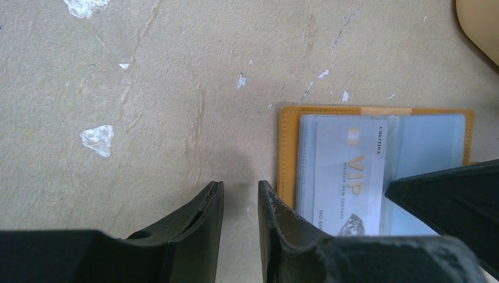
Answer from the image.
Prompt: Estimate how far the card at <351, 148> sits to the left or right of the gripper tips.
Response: right: 7.1 cm

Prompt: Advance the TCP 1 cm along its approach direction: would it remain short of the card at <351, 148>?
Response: yes

